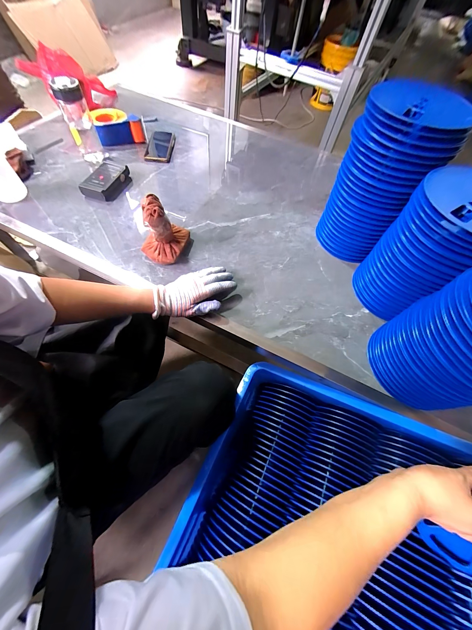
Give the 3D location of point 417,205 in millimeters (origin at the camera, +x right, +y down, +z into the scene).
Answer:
(296, -179, 380)

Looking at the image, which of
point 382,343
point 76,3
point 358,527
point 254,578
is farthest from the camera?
point 76,3

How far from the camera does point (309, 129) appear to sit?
5.653 ft

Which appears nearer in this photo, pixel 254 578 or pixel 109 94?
pixel 254 578

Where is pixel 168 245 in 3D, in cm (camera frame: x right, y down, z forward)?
(-15.4, -15.8, 52.6)

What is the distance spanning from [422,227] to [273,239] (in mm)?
310

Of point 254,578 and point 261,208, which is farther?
point 261,208

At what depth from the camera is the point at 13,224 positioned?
0.542 m

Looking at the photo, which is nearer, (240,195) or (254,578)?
(254,578)

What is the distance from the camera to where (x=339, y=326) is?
501mm

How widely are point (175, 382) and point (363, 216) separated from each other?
0.506 meters

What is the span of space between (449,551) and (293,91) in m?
2.501

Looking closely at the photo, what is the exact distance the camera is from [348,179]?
477 mm

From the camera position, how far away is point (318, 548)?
0.228m

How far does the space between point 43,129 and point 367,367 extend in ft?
3.735

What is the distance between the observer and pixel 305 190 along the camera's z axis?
70.5cm

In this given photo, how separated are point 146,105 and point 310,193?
0.737m

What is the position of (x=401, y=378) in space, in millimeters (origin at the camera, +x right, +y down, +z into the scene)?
(313, 121, 440)

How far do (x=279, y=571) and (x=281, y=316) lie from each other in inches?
14.69

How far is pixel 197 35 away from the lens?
1.834 meters

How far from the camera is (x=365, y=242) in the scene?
21.14 inches

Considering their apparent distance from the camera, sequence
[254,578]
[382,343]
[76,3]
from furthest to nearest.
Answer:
[76,3] → [382,343] → [254,578]

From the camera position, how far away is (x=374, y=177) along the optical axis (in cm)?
43.8
